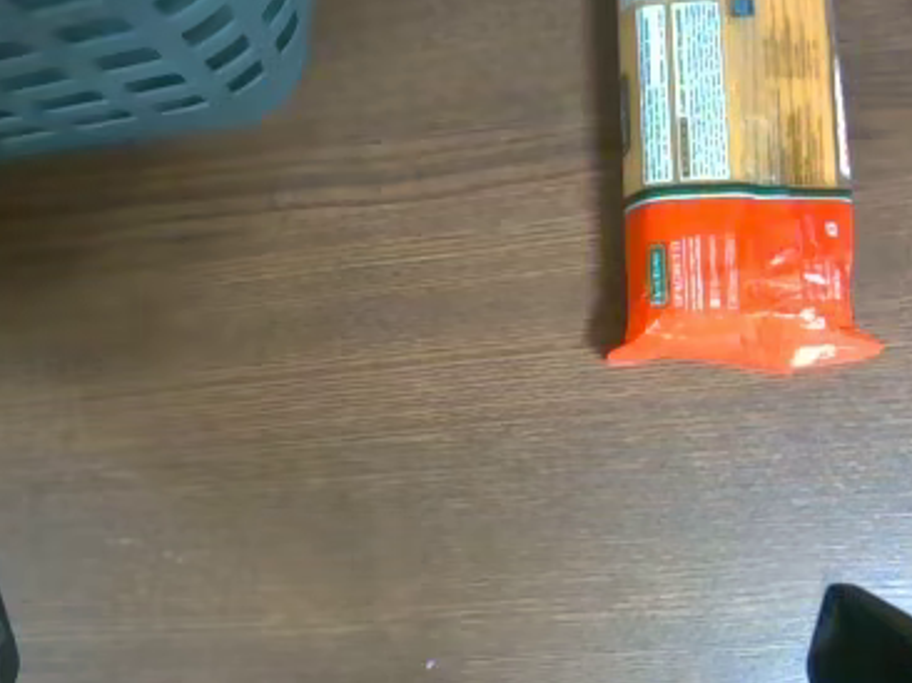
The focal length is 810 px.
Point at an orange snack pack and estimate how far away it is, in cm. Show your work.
Position in the image: (738, 200)
Edge pixels: (626, 125), (843, 127)
Size in pixels = √((843 - 626)² + (127 - 125)²) = 217 px
Actual size ≈ 8.5 cm
Depth = focal length × actual size / size in pixels = 810 × 8.5 / 217 = 31.7 cm
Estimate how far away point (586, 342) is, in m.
0.339
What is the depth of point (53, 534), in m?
0.357
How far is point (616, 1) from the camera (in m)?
0.341
